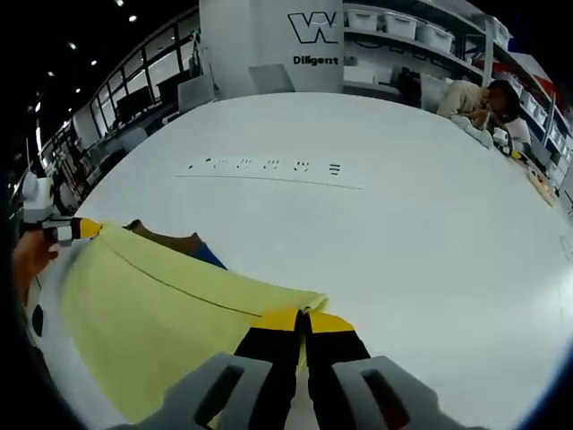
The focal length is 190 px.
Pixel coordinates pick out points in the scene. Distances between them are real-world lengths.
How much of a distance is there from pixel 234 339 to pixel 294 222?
11.4cm

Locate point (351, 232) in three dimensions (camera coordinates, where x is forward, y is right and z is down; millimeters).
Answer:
(166, 48, 7)

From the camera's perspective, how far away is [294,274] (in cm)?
14.2

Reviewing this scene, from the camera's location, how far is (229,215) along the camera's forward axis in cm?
18.9

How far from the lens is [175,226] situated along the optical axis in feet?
0.604

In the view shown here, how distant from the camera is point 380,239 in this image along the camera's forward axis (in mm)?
158

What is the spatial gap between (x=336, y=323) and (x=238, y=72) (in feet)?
8.044

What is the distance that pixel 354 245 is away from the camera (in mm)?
156

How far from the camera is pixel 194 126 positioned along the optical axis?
1.463 feet

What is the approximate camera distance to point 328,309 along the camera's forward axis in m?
0.122

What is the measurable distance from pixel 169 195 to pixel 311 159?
0.209 m

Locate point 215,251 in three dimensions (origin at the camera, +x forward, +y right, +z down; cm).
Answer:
(16.0, -7.5, 2.4)

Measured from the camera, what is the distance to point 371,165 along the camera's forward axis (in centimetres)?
23.8

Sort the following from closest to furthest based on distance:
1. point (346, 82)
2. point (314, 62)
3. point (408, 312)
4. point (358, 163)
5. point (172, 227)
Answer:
point (408, 312), point (172, 227), point (358, 163), point (346, 82), point (314, 62)

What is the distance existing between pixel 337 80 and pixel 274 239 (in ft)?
7.722

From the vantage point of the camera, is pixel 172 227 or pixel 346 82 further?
pixel 346 82

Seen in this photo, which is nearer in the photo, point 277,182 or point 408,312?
point 408,312
